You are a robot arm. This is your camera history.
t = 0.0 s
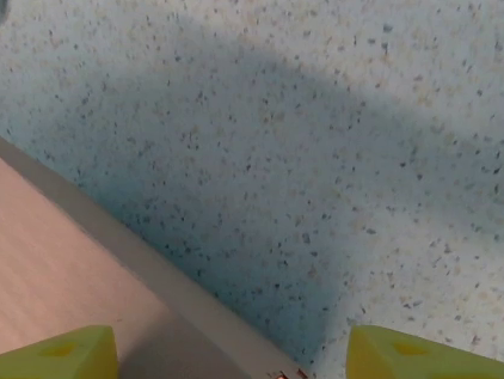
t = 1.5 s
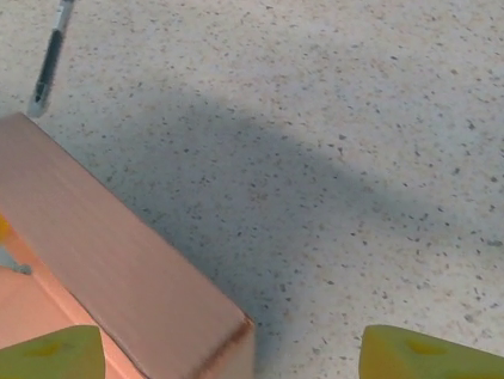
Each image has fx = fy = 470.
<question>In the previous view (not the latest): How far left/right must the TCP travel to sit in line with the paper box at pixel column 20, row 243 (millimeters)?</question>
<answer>Roughly 51 mm to the left.</answer>
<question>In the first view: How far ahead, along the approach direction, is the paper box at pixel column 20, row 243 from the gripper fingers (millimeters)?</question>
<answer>That'd be 26 mm.</answer>
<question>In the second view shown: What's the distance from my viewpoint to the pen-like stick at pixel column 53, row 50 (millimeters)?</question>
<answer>Looks like 425 mm.</answer>
